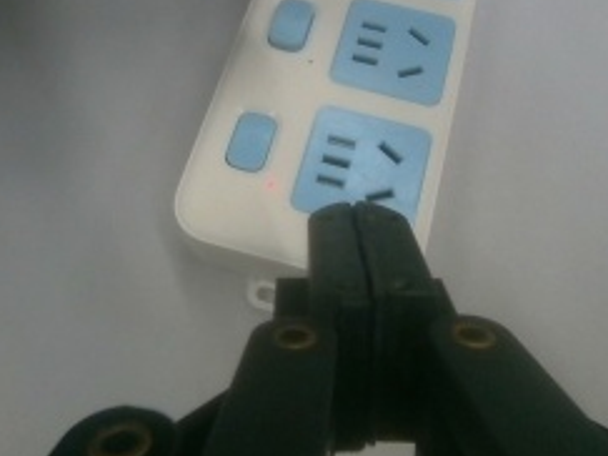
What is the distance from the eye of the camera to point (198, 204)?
0.488ft

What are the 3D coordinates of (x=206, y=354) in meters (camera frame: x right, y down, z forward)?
(-0.029, 0.038, 0.164)

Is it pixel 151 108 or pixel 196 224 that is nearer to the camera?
pixel 196 224

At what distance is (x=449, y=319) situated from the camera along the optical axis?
0.076 meters

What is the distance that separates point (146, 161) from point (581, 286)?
5.84 inches

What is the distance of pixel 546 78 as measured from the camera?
0.199 m

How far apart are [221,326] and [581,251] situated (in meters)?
0.119

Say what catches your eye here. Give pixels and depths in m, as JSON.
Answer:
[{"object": "blue switch", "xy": [253, 141], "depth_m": 0.154}]

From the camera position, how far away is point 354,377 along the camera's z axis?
3.16 inches

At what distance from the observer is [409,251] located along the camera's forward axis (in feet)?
0.303

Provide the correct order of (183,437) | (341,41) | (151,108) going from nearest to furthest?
(183,437) < (341,41) < (151,108)

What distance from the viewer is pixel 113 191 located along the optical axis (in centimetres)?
17.9

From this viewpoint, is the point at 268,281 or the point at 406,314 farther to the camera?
the point at 268,281

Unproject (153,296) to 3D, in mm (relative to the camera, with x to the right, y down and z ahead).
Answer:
(-46, 21, 169)

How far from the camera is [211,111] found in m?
0.158

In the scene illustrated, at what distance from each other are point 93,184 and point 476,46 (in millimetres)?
147

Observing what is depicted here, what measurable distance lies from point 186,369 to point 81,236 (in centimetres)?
5.5

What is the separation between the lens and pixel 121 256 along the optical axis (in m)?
0.173
